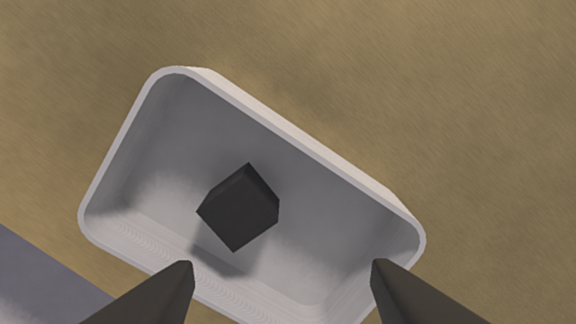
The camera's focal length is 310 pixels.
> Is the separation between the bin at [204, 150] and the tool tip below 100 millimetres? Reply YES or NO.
NO
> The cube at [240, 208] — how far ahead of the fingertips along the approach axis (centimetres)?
The cube at [240, 208]: 11.4 centimetres.
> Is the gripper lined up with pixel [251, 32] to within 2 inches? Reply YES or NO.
NO
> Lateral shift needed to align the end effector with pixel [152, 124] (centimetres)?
My estimate is 10.4 centimetres left.
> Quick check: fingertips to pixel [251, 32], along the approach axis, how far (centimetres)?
That'd be 17.4 centimetres.
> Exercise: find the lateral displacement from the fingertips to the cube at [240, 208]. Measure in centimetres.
Roughly 3.2 centimetres left.
